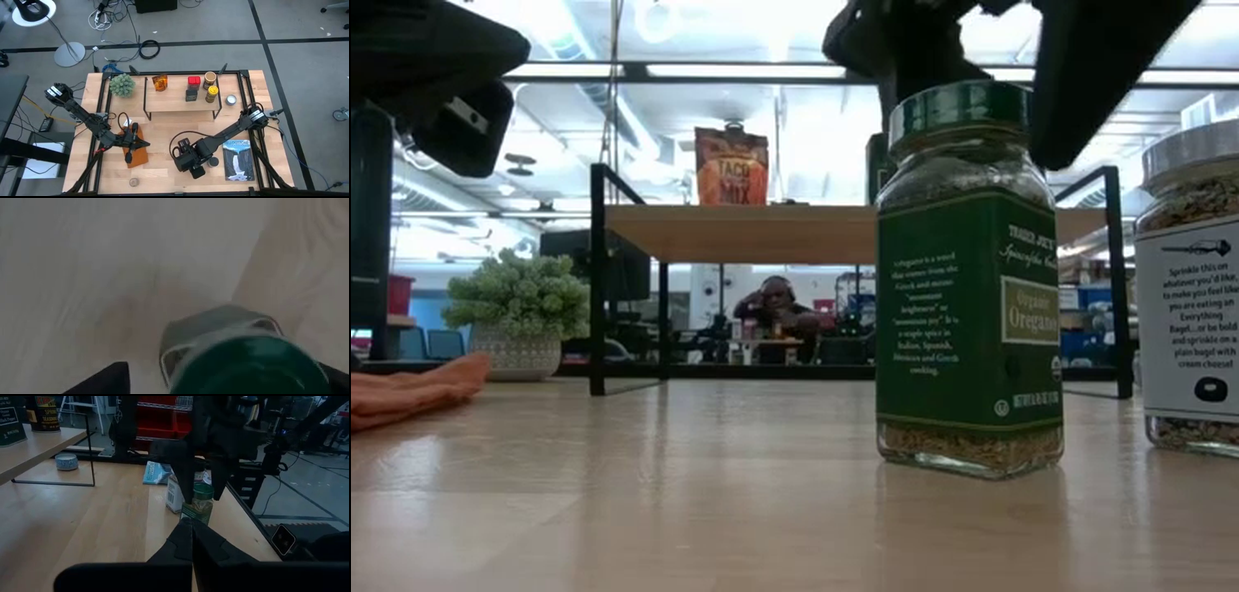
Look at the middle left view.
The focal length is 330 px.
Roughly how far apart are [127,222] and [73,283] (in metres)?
0.04

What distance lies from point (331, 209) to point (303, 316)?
0.206 ft

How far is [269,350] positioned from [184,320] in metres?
0.11

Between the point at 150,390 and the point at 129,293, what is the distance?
0.06m

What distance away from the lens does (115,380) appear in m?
0.09

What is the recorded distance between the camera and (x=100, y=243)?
18.4cm

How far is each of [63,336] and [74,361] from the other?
1.5cm

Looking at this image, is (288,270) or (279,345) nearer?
(279,345)

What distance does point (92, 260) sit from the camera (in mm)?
184

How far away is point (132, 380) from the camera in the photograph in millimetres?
186

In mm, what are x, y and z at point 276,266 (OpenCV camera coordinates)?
(58, -16, 185)

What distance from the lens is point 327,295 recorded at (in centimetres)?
18.6

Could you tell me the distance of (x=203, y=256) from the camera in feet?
0.60

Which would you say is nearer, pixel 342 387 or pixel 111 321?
pixel 342 387

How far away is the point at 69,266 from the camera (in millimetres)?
184

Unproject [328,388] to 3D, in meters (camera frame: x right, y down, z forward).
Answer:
(0.039, 0.024, 0.080)

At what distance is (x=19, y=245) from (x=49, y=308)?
0.04 metres

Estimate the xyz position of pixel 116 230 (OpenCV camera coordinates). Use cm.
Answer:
(-3.1, -3.5, 18.3)

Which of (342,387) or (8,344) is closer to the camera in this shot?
(342,387)

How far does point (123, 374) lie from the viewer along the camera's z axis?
0.306ft

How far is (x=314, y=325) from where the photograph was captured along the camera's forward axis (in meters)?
0.19
